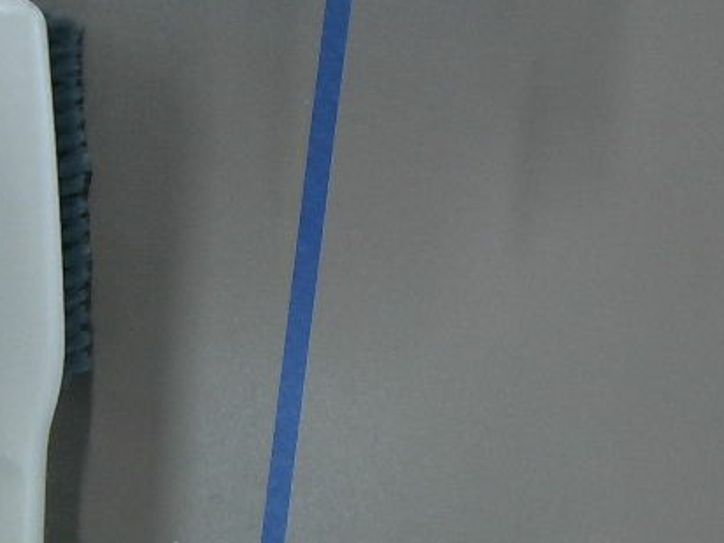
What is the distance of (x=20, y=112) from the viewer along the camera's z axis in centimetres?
27.3

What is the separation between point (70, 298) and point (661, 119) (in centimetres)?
24.6

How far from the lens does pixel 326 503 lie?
0.34m

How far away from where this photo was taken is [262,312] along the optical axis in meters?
0.33

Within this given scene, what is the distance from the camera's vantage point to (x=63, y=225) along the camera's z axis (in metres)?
0.32

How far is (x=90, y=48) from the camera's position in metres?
0.32

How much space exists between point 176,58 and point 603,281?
19.4cm

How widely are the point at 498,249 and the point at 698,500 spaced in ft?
0.46

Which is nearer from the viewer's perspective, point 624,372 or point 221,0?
point 221,0

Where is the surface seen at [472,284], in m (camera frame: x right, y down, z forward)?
(0.045, 0.005, 0.333)

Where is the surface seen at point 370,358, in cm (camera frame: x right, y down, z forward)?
(0.4, 3.6, 33.4)

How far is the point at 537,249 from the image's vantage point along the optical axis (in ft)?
1.09

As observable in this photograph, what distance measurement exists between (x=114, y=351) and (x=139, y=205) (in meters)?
0.06

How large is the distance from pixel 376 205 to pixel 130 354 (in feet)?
0.39

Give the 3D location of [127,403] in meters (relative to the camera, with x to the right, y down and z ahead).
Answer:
(-0.097, 0.055, 0.332)

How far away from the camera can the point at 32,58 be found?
0.890 ft

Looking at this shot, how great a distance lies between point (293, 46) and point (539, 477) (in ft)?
0.67

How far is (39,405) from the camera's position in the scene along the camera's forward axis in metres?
0.28

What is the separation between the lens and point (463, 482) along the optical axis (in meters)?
0.34

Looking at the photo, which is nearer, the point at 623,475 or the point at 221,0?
the point at 221,0

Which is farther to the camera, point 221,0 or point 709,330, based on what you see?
point 709,330
